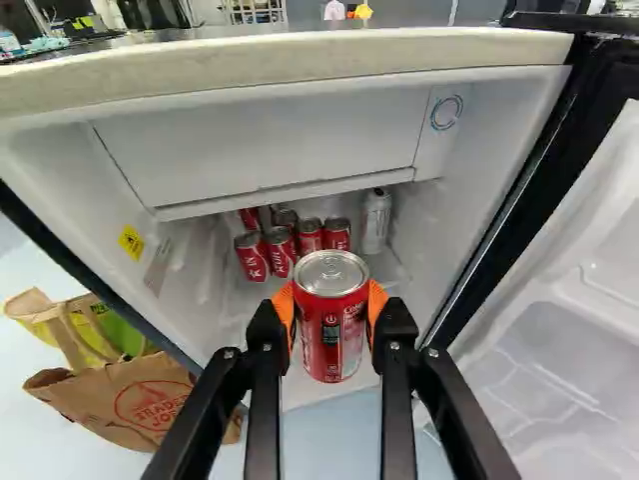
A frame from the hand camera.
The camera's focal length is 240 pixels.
Input: depth of the red drink can at (320,340)
Output: approx. 18.2 centimeters
Input: What's the depth to the spot at (262,448)?
Output: approx. 8.4 centimeters
Input: Guess how far the spot at (191,73) is from the lens.
Output: approx. 13.4 centimeters
Input: In terms of distance to the camera, which is greater: the spot at (424,165) or the spot at (557,259)?
Output: the spot at (424,165)
Input: The spot at (269,129) or the spot at (177,21): which one is nearer the camera?
Output: the spot at (269,129)
Input: In this photo, does the spot at (179,453) lie less than 4 centimeters from the point the shot was taken from? True or false?
Output: false
